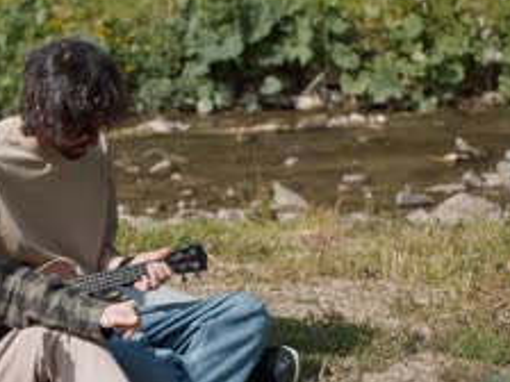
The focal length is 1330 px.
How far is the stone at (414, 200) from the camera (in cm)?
762.9
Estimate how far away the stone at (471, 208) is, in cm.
713.7
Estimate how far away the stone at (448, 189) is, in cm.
794.1
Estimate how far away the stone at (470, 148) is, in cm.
868.8
